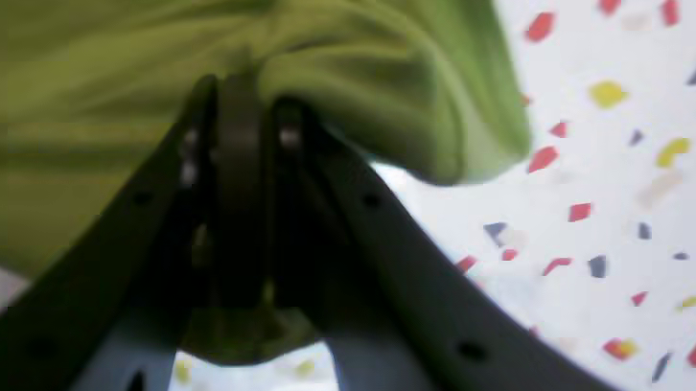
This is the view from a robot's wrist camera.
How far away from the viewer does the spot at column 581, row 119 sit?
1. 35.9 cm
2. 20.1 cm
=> 2
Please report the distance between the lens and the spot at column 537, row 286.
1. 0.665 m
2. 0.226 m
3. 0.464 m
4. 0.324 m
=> 2
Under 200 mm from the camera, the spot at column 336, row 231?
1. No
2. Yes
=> 2
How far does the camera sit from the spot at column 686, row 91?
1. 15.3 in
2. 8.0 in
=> 2
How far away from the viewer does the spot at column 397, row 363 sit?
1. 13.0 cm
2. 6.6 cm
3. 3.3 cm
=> 2
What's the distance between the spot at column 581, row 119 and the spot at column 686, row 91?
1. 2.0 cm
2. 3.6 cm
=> 2
